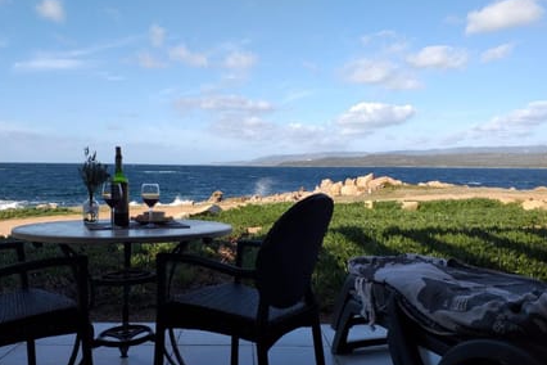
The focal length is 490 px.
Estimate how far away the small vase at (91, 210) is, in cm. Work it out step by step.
Endpoints: (88, 198), (88, 222)
Physical size ≈ 11.7 cm
Size in the image = 222 − 198 = 24 px
Depth = focal length × physical size ÷ size in the image = 490 × 11.7 ÷ 24 = 238.9 cm
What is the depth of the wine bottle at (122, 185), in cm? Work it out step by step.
Endpoints: (120, 146), (121, 227)
Physical size ≈ 37.5 cm
Size in the image = √((121 − 120)² + (227 − 146)²) = 81 px
Depth = focal length × physical size ÷ size in the image = 490 × 37.5 ÷ 81 = 226.9 cm
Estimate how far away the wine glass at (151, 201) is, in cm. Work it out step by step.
Endpoints: (150, 183), (150, 222)
Physical size ≈ 19.7 cm
Size in the image = 222 − 183 = 39 px
Depth = focal length × physical size ÷ size in the image = 490 × 19.7 ÷ 39 = 247.5 cm
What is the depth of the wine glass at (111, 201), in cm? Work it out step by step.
Endpoints: (117, 183), (111, 224)
Physical size ≈ 19.1 cm
Size in the image = √((117 − 111)² + (224 − 183)²) = 41 px
Depth = focal length × physical size ÷ size in the image = 490 × 19.1 ÷ 41 = 228.3 cm
